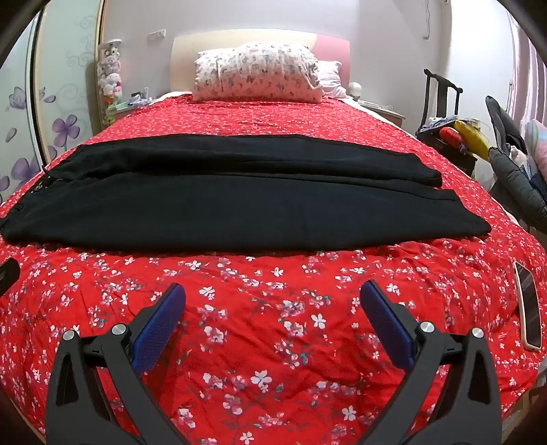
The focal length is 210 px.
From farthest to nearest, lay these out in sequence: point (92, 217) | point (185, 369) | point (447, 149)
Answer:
point (447, 149), point (92, 217), point (185, 369)

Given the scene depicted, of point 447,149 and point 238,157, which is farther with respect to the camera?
point 447,149

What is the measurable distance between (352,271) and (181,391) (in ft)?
0.48

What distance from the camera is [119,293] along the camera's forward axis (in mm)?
112

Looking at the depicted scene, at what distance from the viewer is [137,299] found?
0.365 feet

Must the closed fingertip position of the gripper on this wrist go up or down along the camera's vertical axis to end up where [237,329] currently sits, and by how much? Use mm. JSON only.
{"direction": "down", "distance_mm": 23}

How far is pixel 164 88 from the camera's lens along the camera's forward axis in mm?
1400

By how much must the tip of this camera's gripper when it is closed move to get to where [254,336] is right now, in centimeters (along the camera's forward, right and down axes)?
(-2.4, -1.2, 2.7)

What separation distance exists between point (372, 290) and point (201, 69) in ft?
4.03

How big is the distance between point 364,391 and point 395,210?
7.93 inches

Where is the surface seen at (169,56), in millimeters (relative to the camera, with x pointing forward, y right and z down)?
(1226, -904, -1431)

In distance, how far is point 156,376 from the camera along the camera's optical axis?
0.08 metres

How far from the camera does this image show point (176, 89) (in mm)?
1342

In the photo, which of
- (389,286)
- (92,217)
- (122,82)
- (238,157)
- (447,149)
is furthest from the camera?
(122,82)

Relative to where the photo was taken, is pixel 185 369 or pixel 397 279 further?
pixel 397 279

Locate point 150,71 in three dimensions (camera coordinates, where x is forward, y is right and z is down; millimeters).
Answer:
(1273, -1101, -1347)

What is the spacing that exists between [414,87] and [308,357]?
2348mm

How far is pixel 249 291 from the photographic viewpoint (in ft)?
0.43

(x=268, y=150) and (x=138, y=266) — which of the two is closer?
(x=138, y=266)

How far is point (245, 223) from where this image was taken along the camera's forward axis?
0.19m

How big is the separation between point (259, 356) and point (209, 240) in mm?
104

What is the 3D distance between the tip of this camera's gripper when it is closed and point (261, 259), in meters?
0.04

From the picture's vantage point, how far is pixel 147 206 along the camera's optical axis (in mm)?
208

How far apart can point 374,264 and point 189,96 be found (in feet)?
4.85

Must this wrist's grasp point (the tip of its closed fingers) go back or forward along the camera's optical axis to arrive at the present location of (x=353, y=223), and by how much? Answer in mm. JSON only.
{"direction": "forward", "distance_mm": 70}

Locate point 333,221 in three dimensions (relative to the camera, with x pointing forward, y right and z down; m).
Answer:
(0.201, 0.058, -0.001)

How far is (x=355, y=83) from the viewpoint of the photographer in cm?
143.8
